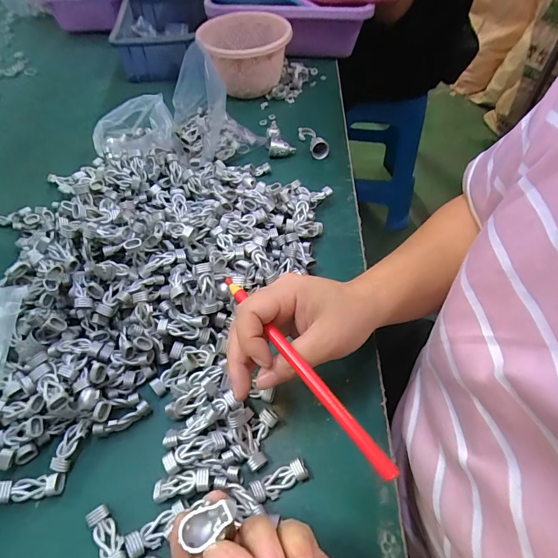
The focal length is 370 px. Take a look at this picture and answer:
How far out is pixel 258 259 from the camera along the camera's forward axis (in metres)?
0.37

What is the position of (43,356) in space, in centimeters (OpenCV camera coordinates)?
(-19.9, 6.5, 31.5)

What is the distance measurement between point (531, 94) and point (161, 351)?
1611 mm

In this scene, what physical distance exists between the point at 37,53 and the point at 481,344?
96.2 centimetres

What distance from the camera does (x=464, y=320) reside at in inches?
9.84

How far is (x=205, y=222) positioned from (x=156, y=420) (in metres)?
0.19

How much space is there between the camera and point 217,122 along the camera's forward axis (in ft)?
1.70

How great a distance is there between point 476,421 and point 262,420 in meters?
0.16

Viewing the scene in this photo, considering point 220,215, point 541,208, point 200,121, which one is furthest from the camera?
point 200,121

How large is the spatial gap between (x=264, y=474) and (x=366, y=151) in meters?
1.39

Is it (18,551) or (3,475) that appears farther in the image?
(3,475)

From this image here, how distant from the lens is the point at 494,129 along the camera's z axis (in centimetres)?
163.6

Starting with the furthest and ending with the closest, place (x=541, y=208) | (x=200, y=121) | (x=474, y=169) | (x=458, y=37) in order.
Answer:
1. (x=458, y=37)
2. (x=200, y=121)
3. (x=474, y=169)
4. (x=541, y=208)

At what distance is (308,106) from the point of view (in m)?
0.60

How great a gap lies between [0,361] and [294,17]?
606 mm

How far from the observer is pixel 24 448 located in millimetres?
292

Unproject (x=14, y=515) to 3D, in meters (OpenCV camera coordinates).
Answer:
(-0.192, 0.171, 0.269)

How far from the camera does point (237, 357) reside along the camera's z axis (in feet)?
0.85

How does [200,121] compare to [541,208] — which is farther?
[200,121]

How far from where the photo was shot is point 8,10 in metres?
0.96

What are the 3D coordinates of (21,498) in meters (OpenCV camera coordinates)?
(-0.191, 0.163, 0.276)

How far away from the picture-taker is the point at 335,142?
0.54 metres

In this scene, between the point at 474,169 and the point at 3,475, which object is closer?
the point at 3,475
